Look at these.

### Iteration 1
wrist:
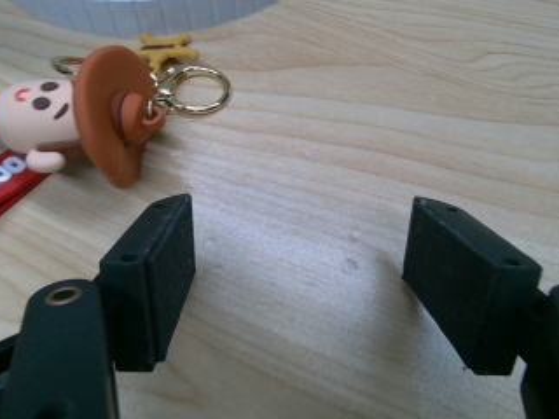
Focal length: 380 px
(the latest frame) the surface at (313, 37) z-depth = 16.0 centimeters

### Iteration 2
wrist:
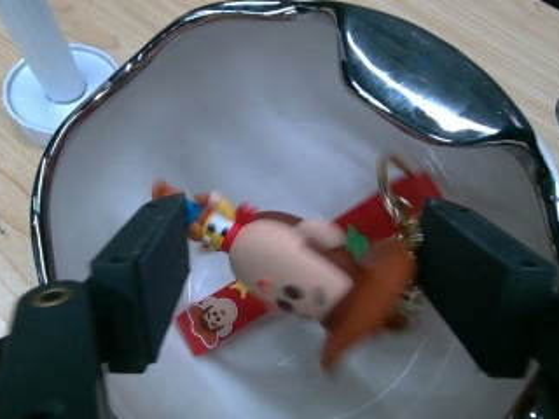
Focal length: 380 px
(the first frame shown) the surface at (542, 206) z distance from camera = 12.2 centimeters
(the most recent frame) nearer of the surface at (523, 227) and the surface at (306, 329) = the surface at (523, 227)

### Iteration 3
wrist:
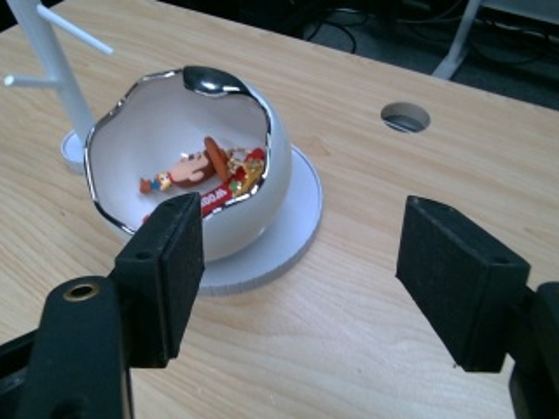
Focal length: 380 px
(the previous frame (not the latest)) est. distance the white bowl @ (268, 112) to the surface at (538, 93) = 20.3 centimeters

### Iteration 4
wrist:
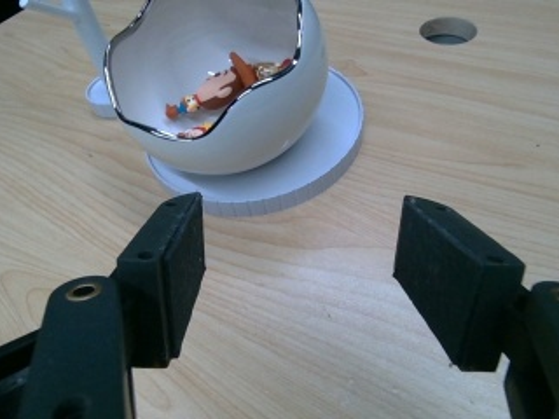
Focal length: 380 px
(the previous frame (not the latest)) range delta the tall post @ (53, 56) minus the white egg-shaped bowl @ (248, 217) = 6.0 centimeters
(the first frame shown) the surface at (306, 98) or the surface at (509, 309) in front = the surface at (509, 309)
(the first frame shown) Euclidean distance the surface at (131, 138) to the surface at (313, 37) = 9.3 centimeters
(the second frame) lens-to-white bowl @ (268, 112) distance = 14.1 centimeters
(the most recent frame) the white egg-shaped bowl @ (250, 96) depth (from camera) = 18.6 centimeters
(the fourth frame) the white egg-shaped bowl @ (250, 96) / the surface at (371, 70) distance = 18.5 centimeters
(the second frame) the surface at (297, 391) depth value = 15.0 centimeters
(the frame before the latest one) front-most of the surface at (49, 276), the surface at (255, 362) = the surface at (255, 362)
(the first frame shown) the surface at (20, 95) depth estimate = 10.4 centimeters
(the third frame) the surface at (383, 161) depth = 35.4 centimeters
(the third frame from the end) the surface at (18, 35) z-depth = 15.3 centimeters
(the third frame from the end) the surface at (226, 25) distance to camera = 10.2 centimeters
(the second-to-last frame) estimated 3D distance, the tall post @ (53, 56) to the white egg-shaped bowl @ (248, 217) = 20.5 centimeters
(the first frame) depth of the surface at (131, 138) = 10.6 centimeters
